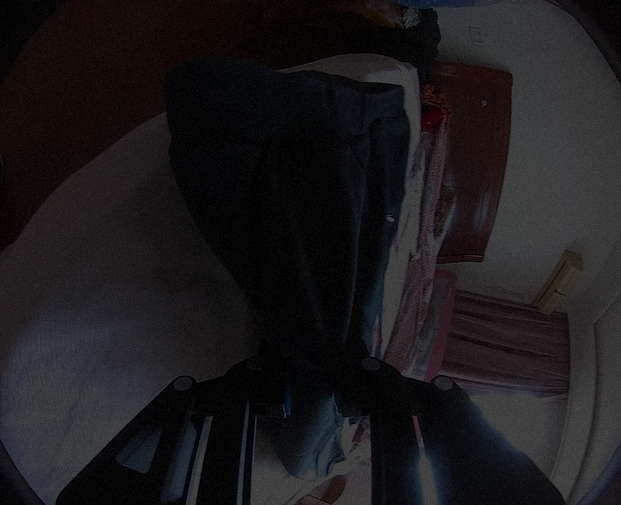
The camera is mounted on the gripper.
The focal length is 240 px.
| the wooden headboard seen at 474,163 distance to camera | 51.9 in. |
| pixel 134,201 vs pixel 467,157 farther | Pixel 467,157. |
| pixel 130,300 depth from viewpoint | 2.6 in. |
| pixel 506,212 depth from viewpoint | 58.7 in. |
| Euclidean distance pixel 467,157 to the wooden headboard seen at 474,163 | 2.8 in. |
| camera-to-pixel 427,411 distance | 2.4 in. |
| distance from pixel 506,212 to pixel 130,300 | 90.0 in. |
